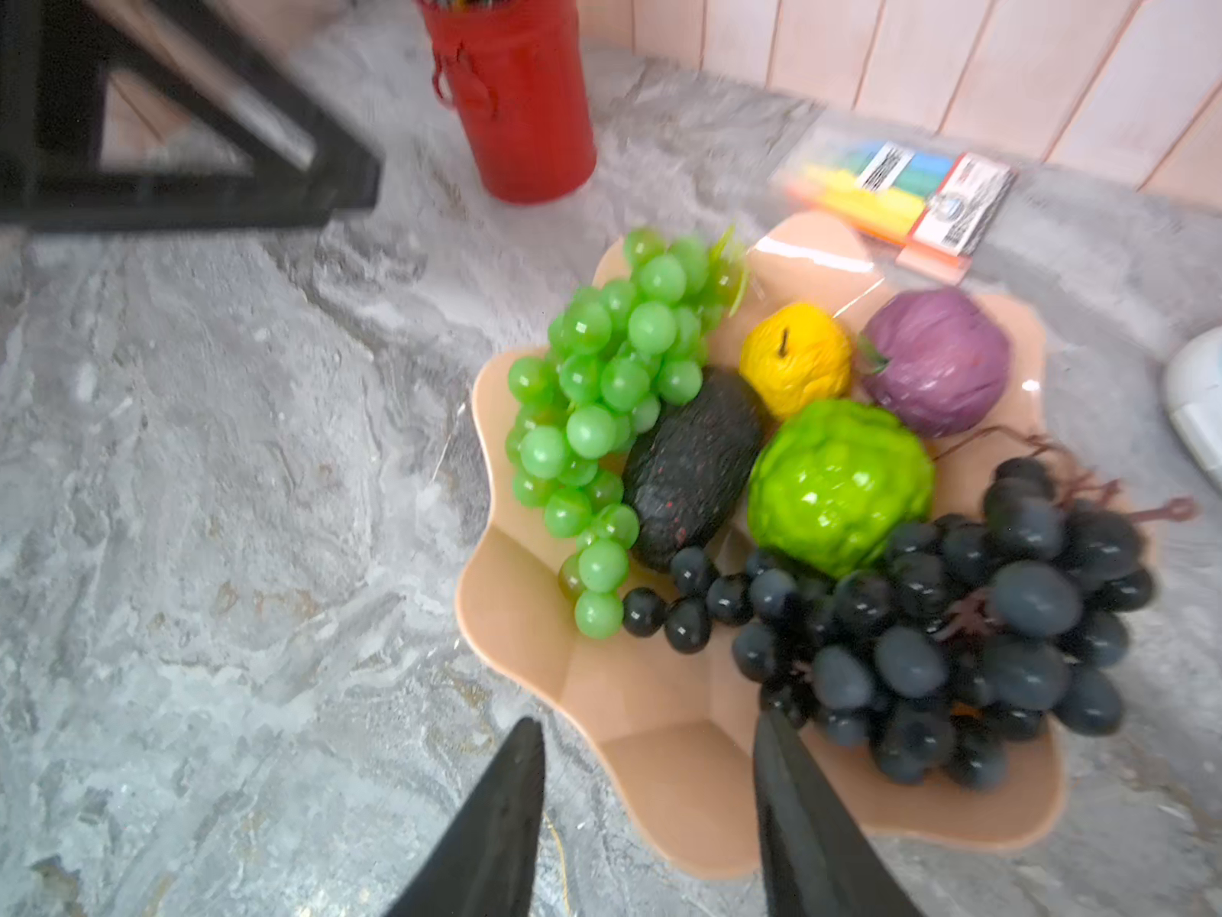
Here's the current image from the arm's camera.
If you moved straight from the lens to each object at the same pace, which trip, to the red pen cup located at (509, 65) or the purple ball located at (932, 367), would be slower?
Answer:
the red pen cup
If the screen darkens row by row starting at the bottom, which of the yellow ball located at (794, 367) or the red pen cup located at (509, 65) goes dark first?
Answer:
the yellow ball
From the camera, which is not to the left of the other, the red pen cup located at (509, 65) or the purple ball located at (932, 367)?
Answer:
the purple ball
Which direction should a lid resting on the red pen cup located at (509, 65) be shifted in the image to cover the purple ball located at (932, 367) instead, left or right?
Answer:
right
